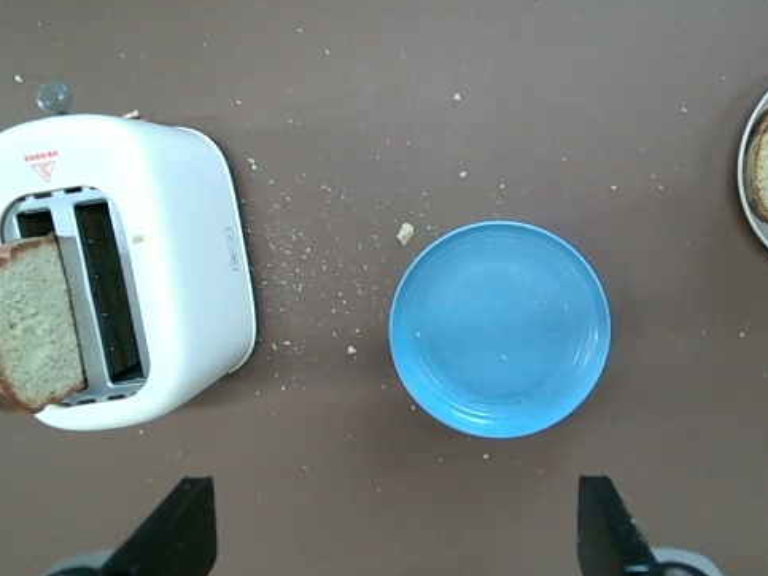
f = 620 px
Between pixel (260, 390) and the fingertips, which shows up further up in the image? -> In the image, pixel (260, 390) appears further up.
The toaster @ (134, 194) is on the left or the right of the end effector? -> left
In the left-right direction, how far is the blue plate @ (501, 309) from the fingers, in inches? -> Just about 2.7 inches to the right.
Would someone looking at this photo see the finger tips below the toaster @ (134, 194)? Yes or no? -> Yes.
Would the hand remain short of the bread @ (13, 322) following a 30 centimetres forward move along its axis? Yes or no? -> No.
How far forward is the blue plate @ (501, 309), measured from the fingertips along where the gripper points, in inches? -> About 15.9 inches.
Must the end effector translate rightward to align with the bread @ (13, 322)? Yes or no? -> No.
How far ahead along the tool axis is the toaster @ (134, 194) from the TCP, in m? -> Approx. 0.258 metres.
